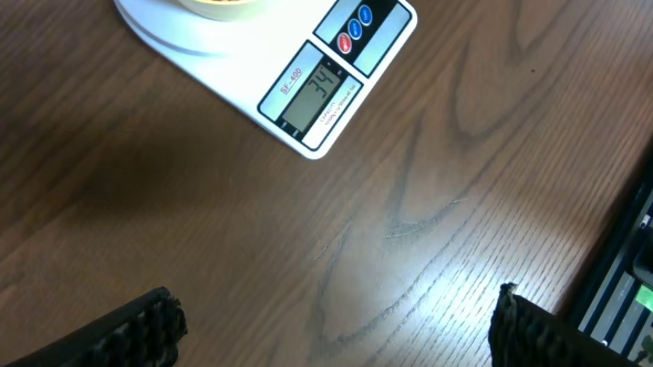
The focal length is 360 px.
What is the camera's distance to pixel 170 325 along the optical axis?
0.326ft

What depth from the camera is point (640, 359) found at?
0.293 metres

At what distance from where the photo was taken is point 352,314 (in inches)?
11.34

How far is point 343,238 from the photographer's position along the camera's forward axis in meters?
0.291

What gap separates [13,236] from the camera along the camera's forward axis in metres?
0.268

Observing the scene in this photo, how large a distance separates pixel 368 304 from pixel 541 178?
189 mm

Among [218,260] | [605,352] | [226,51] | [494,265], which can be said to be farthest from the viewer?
[494,265]

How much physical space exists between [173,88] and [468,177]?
252mm

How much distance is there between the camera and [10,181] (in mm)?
270

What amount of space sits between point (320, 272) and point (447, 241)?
110 millimetres

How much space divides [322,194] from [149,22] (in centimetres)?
17.3

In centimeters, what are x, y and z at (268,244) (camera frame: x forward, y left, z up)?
(28.5, 4.5, -4.8)

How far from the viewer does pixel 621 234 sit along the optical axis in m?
0.298

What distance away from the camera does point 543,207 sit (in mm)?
309

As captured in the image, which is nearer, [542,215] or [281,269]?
[281,269]

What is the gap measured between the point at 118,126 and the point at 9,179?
0.085 metres

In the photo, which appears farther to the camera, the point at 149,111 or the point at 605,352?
the point at 149,111

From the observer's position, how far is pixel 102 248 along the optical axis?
273mm

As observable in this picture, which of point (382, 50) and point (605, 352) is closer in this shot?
point (605, 352)

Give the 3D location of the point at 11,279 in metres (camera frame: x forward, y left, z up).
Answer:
(0.266, 0.228, -0.069)

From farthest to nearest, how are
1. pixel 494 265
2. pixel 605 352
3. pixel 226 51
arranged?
pixel 494 265 > pixel 226 51 > pixel 605 352

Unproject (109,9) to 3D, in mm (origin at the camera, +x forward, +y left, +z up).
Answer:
(284, 168, 135)

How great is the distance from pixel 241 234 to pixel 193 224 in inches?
1.48
